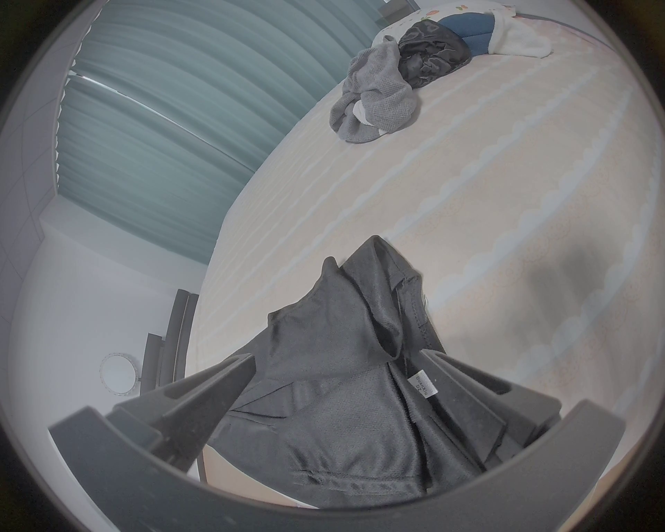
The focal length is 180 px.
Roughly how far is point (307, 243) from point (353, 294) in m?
0.140

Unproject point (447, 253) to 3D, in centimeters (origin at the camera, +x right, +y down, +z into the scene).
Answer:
(9.3, -1.1, 13.1)

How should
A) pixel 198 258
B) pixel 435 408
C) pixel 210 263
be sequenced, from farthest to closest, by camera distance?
pixel 198 258 → pixel 210 263 → pixel 435 408

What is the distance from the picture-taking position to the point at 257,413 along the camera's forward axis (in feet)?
0.649

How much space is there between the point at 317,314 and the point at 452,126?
277 mm

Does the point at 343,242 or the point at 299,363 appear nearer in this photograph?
the point at 299,363

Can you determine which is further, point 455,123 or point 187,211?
point 187,211

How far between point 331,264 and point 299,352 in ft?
0.336

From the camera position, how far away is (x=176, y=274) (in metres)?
1.891

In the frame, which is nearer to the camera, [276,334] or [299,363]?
[299,363]

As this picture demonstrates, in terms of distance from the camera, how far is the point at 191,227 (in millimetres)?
1729

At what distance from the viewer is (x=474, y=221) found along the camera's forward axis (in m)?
0.121

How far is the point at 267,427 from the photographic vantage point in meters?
0.172

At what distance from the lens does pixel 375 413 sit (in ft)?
0.348

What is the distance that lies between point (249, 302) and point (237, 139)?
4.816ft

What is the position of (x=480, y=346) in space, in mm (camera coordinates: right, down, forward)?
(98, 53, 92)

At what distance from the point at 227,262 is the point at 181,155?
4.562ft

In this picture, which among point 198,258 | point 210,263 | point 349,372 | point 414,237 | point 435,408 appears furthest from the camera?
point 198,258

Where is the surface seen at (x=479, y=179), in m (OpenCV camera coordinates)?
(0.134, -0.079, 0.125)

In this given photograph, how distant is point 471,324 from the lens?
0.333ft

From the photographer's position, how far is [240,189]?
151.6cm

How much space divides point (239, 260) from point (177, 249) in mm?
2263
